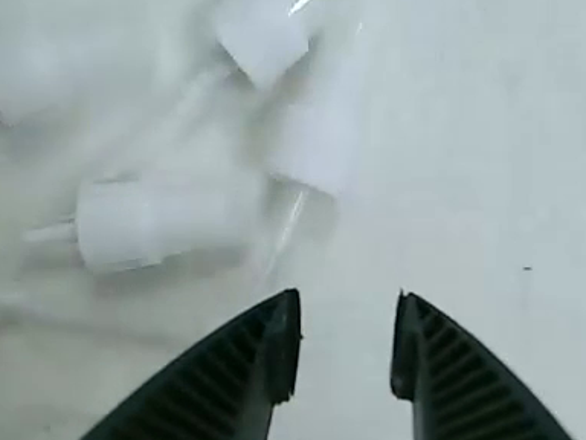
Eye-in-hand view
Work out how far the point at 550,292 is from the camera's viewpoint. ~198 millimetres
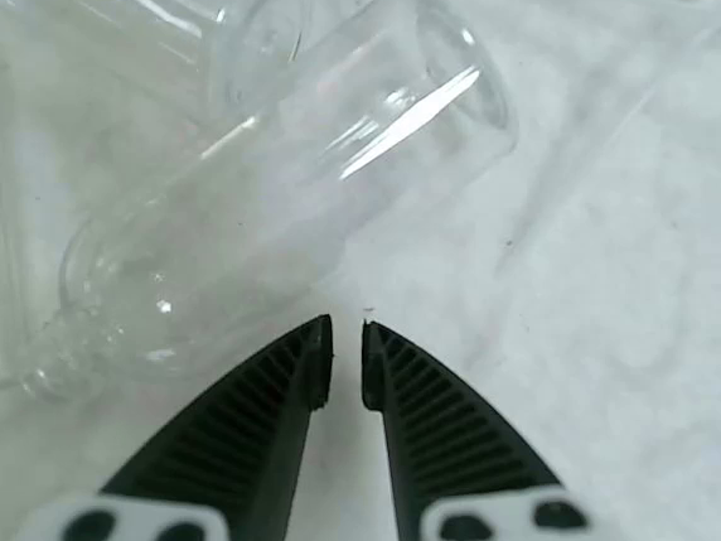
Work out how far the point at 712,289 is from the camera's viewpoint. ~156 millimetres
